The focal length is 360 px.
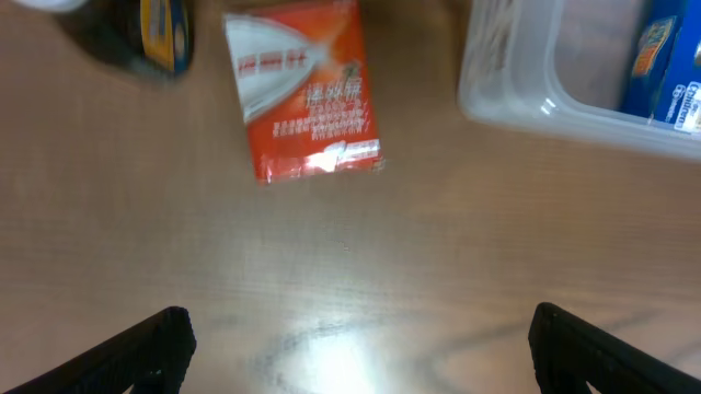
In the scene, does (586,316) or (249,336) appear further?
(586,316)

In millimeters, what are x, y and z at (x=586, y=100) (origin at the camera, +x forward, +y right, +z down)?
(236, 155, -65)

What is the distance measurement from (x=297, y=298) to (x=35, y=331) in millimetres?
159

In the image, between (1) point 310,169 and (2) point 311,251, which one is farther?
(2) point 311,251

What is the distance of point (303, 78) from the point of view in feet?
0.596

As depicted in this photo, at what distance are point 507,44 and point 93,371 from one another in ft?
0.594

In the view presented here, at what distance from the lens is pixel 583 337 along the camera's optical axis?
74 millimetres

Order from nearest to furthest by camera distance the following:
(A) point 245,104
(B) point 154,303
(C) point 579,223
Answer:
(A) point 245,104, (B) point 154,303, (C) point 579,223

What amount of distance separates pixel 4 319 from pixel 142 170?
0.123 m

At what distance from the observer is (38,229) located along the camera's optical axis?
20.9cm

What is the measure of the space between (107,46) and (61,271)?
15.0 centimetres

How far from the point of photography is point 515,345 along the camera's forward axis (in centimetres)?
25.6

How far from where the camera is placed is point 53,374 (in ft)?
0.198

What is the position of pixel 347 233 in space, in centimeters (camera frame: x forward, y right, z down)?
(23.1, -0.4, 2.4)

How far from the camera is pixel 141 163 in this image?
0.692 feet

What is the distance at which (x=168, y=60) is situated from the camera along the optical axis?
17.4 centimetres

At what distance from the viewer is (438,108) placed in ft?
0.748

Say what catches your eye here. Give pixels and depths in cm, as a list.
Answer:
- red carton (305, 93): 18.2 cm
- dark bottle (137, 33): 14.4 cm
